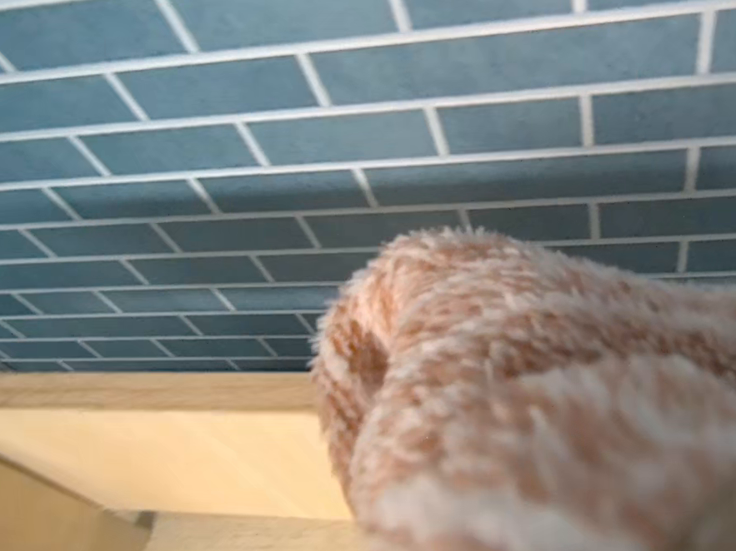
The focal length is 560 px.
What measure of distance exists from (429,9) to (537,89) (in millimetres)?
70

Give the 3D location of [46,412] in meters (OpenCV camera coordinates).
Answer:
(-0.085, 0.035, 0.183)

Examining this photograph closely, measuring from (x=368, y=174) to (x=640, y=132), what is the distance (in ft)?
0.58

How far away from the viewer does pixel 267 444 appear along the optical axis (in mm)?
169

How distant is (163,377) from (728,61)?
28.1 cm

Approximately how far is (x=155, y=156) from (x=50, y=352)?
1.285ft

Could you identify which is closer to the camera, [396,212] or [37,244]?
[396,212]

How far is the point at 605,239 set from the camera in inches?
14.56

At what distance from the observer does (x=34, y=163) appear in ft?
1.50

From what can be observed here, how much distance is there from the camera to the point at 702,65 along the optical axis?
257 mm

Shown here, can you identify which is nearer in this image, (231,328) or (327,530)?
(327,530)

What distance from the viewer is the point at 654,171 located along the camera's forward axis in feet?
1.03

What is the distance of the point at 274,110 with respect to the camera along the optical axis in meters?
0.36

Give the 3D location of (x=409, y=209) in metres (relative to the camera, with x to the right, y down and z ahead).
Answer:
(0.033, -0.043, 0.397)

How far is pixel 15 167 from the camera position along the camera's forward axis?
0.47 meters

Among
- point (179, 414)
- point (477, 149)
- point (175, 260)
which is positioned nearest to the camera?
point (179, 414)

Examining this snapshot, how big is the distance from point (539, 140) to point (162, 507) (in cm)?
25.1

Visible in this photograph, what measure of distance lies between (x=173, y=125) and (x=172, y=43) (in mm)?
61

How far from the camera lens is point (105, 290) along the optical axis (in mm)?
585

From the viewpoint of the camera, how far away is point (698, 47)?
25.1 centimetres

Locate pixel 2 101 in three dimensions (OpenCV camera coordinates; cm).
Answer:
(-21.7, -10.2, 41.4)

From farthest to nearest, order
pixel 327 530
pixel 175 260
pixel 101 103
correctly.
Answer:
pixel 175 260 → pixel 101 103 → pixel 327 530

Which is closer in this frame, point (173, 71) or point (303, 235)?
point (173, 71)
